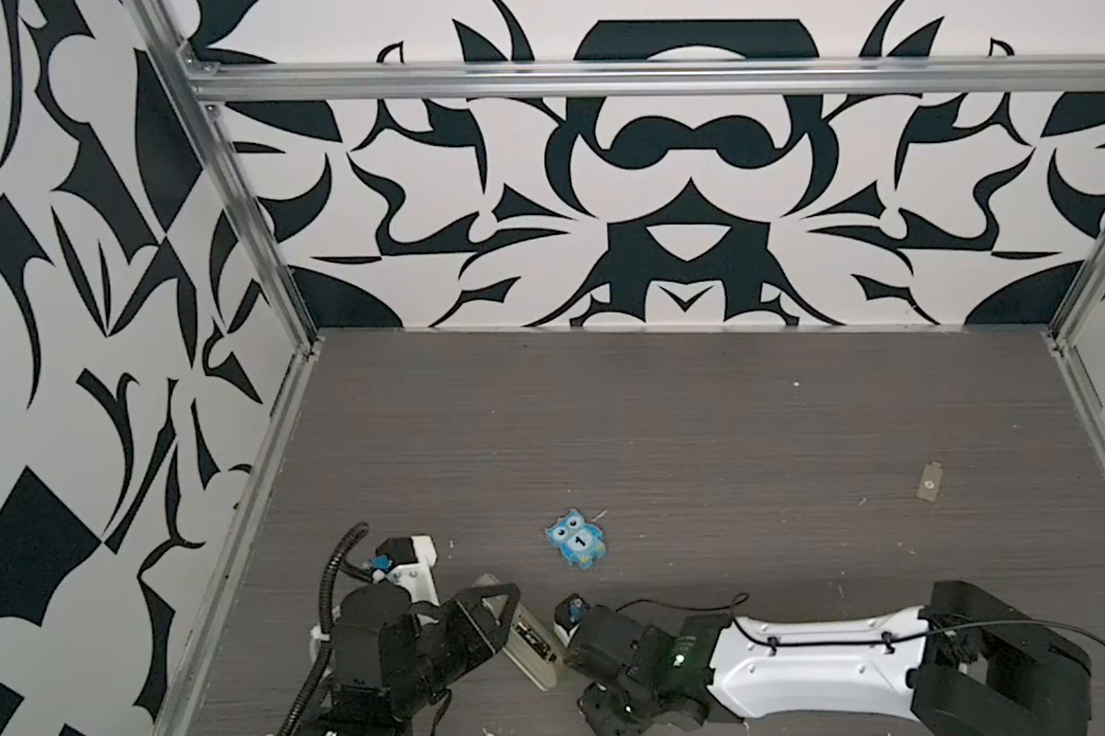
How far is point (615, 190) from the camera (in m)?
1.092
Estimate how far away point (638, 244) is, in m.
1.152
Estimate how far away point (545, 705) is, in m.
0.874
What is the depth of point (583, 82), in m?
0.937
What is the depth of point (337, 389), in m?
1.212
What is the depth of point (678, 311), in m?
1.246
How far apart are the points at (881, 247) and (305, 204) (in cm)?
81.1
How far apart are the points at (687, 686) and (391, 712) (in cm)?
23.8
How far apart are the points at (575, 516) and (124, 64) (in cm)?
71.1
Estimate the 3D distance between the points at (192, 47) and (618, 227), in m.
0.546
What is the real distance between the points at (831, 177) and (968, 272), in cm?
28.0
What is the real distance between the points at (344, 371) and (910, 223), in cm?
87.0
